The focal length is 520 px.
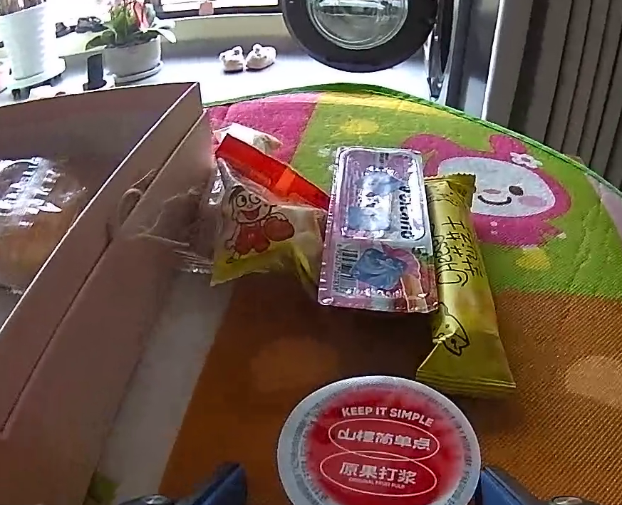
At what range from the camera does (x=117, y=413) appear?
0.180 metres

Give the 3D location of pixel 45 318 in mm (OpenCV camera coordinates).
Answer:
(-76, 16, 139)

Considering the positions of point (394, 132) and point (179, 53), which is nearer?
point (394, 132)

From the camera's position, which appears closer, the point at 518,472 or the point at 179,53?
the point at 518,472

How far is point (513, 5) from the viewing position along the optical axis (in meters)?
0.683

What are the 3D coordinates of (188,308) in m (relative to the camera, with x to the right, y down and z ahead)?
(-0.053, 0.023, 0.224)

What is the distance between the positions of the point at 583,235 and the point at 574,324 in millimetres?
75

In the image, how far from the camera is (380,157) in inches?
11.11

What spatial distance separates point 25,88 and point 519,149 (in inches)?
103.45

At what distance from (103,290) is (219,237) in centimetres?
5.7

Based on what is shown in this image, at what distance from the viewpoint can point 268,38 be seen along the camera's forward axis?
247.1 cm

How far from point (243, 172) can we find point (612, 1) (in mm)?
703

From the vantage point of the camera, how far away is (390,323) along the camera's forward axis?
21.0 centimetres

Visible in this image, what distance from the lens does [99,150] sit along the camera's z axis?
0.276 metres

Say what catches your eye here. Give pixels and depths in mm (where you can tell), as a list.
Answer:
- yellow cartoon snack bag [260, 231]: 209 mm
- yellow snack bar [459, 288]: 202 mm
- paddle-shaped hawthorn snack packet [377, 459]
- clear blister pack [377, 231]

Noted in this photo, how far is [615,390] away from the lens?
0.176 metres

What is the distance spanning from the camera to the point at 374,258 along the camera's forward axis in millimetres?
216
